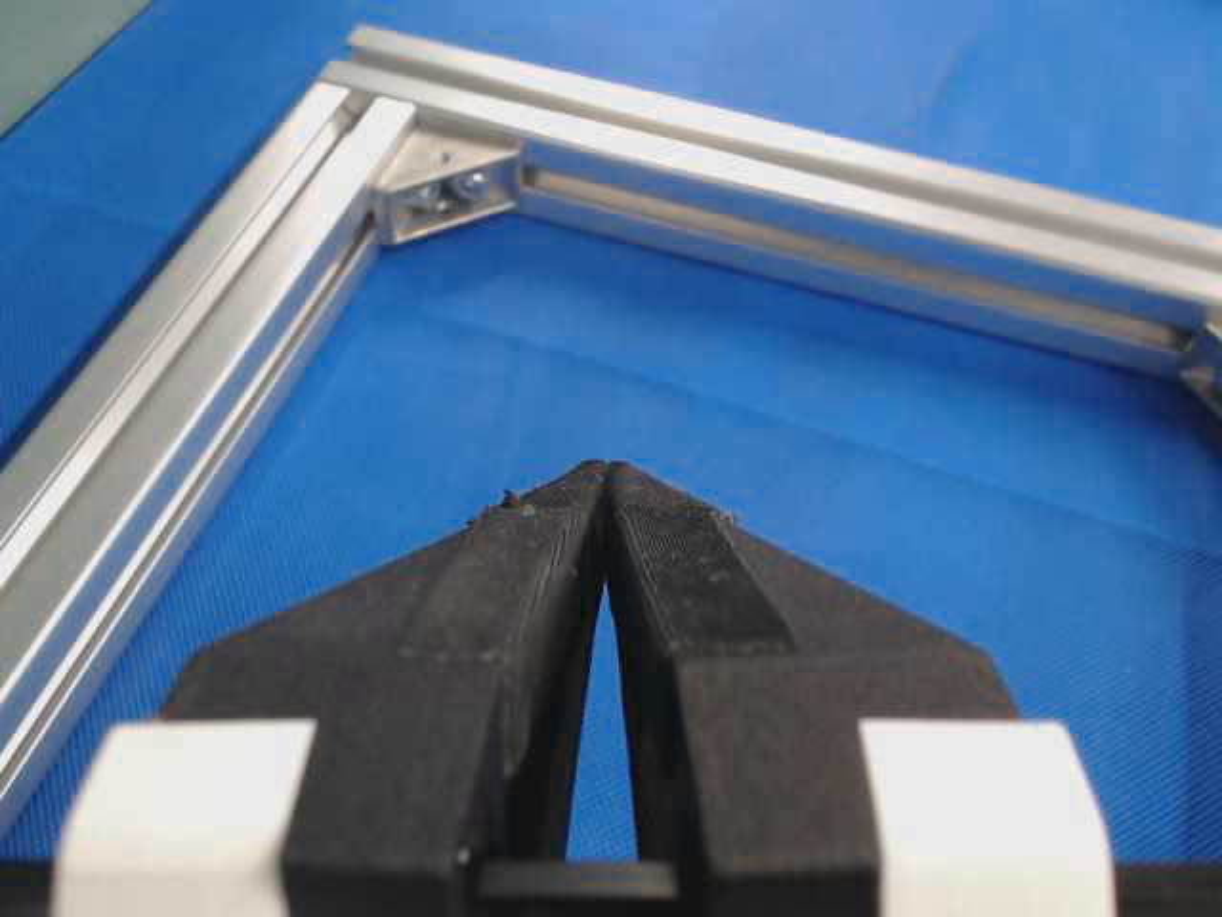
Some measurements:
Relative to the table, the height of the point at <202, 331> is one inch.
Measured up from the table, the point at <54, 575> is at one inch.
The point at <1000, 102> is zero inches above the table.
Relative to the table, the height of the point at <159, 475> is one inch.
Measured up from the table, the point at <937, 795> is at six inches.
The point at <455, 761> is six inches above the table.
